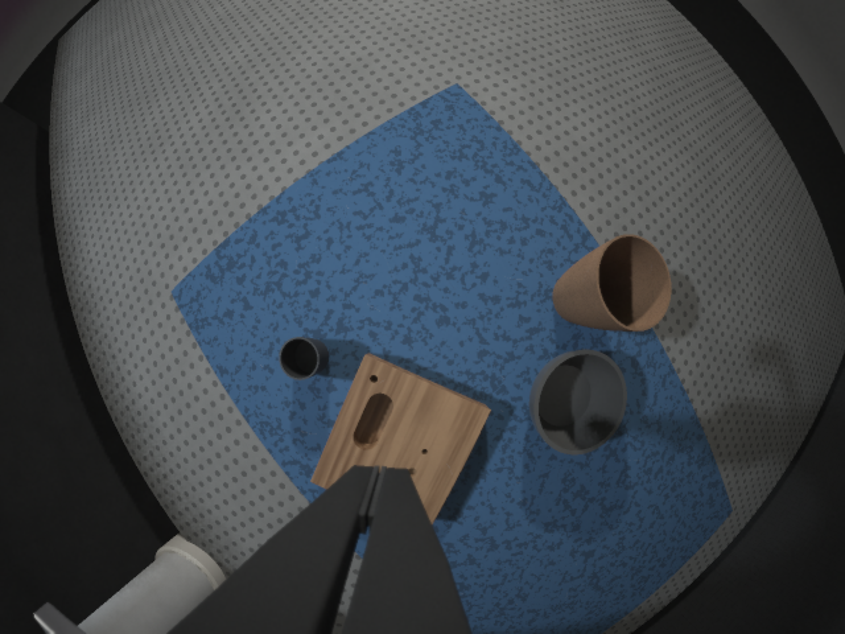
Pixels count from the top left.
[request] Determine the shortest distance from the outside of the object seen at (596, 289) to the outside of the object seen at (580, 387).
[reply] 1.6 cm
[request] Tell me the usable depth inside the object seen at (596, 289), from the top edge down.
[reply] 9.2 cm
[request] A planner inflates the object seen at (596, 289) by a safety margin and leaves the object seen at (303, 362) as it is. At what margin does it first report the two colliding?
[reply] 18.5 cm
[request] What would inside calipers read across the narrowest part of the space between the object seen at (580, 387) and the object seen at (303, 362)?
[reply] 15.7 cm
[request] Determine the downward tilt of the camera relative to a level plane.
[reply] 86 degrees
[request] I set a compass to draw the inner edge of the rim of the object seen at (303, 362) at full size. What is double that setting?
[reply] 2.9 cm
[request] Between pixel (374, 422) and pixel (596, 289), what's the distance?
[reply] 19.0 cm
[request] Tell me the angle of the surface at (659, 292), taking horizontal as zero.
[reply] 89 degrees
